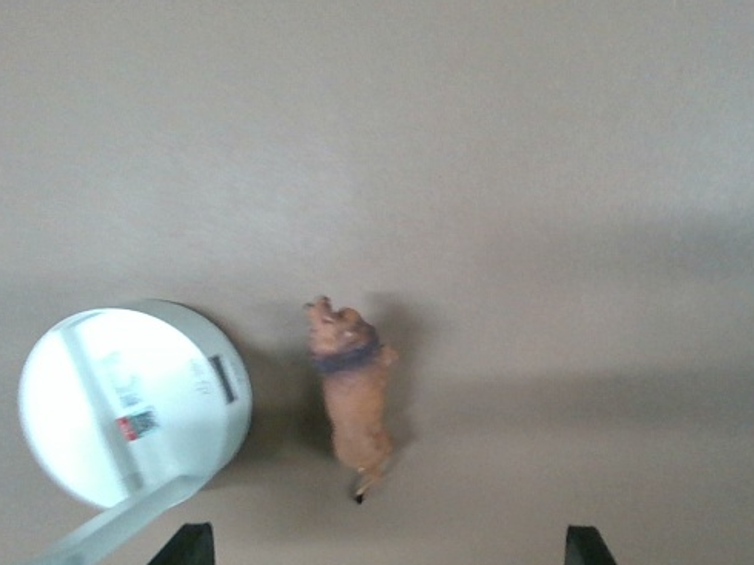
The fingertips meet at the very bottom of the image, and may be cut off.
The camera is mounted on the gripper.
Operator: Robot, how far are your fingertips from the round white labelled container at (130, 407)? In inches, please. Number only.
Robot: 8
